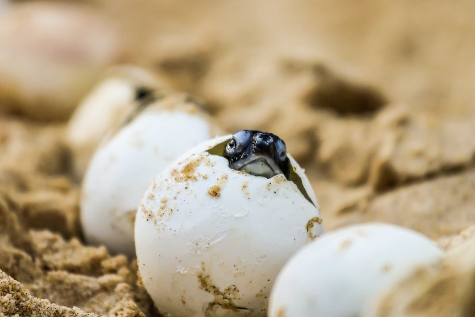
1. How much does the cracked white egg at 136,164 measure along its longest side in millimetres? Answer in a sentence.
The longest side of the cracked white egg at 136,164 is approximately 45 mm.
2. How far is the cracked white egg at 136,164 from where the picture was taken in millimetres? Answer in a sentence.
The distance between the lens and the cracked white egg at 136,164 is 203 mm.
